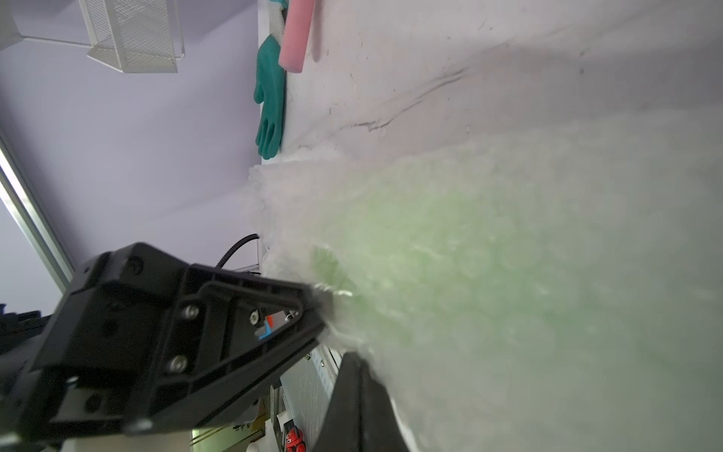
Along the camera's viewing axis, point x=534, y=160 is 11.4 cm out.
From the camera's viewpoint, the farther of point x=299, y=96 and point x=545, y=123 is point x=299, y=96.
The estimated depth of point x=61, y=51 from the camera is 38.1 cm.
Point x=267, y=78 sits 38.8 cm from the camera.
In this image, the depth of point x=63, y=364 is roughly 9.4 cm.
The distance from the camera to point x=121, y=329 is 10.8 cm.
